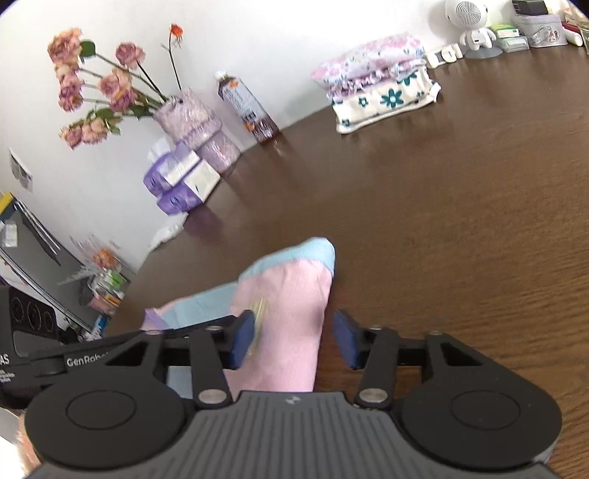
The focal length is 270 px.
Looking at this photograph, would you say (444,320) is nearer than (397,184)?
Yes

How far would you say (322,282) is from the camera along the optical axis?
0.620 feet

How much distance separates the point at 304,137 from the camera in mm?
486

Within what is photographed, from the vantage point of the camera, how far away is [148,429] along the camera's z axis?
39 millimetres

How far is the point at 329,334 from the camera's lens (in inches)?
7.19

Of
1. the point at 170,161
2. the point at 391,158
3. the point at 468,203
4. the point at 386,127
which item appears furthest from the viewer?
the point at 170,161

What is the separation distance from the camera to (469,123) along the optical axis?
0.23 metres

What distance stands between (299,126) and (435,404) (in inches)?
23.67

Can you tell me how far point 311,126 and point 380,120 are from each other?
0.19 m

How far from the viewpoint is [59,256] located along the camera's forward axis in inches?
78.78

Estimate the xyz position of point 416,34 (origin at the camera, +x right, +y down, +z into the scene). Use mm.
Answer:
(244, -430, 385)

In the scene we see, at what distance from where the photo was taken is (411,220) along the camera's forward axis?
205mm

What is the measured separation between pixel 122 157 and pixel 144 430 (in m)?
1.15

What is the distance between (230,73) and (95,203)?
117.0 centimetres

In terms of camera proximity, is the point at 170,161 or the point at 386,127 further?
the point at 170,161

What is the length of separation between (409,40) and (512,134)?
7.49 inches

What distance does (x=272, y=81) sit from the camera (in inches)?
21.85

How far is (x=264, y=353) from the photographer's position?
152 mm

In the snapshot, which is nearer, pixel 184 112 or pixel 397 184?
pixel 397 184

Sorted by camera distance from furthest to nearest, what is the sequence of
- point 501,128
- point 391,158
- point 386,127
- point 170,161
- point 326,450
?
point 170,161
point 386,127
point 391,158
point 501,128
point 326,450

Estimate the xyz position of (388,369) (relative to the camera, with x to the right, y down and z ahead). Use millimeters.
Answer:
(26, 33, 68)

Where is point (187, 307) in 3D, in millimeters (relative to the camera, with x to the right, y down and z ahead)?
(-129, 69, 310)

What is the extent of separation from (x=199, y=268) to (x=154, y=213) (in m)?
0.90
